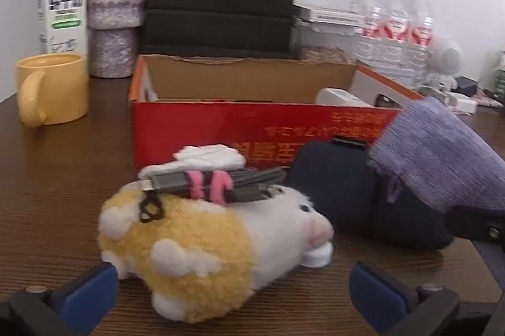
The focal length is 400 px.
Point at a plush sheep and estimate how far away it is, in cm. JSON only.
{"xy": [203, 260], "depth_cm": 18.4}
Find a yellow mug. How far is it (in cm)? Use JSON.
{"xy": [52, 95], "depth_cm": 45.0}
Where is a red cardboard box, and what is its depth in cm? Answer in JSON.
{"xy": [256, 107], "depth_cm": 34.5}
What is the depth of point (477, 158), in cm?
20.3
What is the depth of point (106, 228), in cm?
21.9
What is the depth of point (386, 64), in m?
0.700
